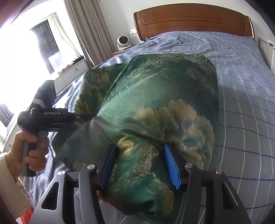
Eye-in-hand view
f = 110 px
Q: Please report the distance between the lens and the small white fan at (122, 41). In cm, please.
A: It's 145.4 centimetres away.
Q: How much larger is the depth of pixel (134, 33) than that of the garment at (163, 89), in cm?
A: About 128.9 centimetres further away.
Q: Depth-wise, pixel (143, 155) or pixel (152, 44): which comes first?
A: It's pixel (143, 155).
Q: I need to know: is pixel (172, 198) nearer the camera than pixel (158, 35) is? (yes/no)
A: yes
